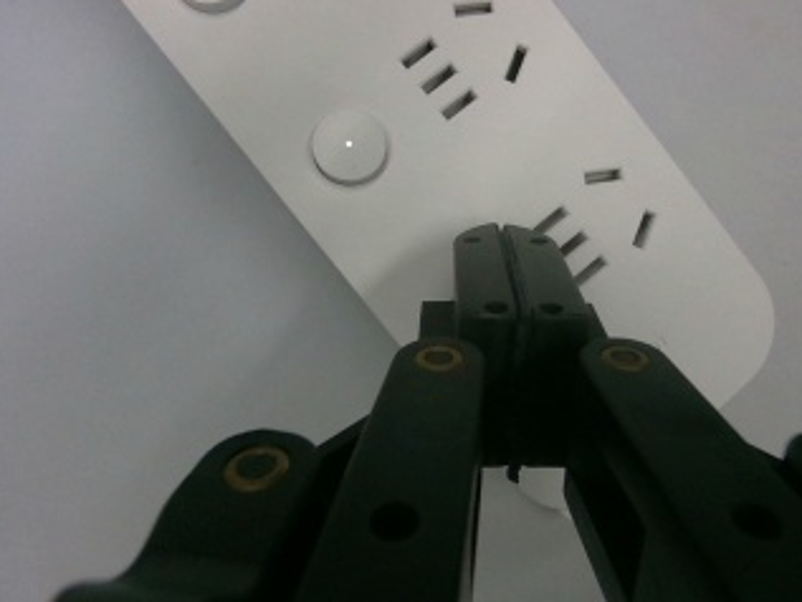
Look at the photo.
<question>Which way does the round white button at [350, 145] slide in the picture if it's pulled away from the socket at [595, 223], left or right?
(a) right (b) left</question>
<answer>b</answer>
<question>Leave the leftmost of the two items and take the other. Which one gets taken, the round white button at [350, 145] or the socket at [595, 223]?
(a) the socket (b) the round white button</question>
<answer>a</answer>
